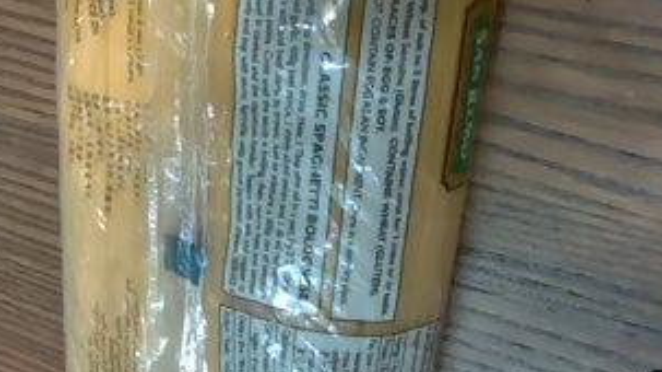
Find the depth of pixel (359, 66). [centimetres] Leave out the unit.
11.1
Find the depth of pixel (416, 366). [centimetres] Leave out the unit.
13.8
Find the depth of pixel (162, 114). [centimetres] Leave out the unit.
12.7
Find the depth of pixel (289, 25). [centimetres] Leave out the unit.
11.0
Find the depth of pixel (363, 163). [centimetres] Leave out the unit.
11.7
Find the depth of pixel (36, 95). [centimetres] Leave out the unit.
17.1
